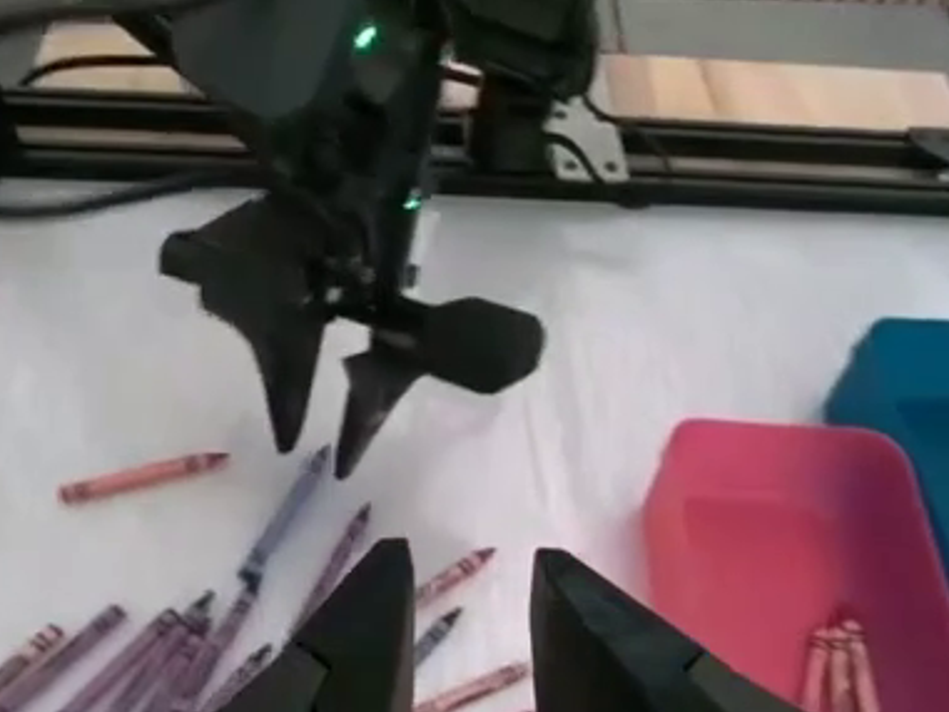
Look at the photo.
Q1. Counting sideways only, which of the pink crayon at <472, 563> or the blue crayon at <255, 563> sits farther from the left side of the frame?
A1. the pink crayon

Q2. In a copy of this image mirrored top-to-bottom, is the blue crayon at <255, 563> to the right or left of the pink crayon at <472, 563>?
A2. left

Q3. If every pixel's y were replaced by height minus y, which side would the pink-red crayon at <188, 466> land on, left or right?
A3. left

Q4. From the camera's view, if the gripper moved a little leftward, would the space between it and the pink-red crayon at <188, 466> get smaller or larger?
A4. smaller

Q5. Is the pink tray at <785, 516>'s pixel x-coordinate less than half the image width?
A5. no

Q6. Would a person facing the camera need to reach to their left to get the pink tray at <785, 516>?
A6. yes

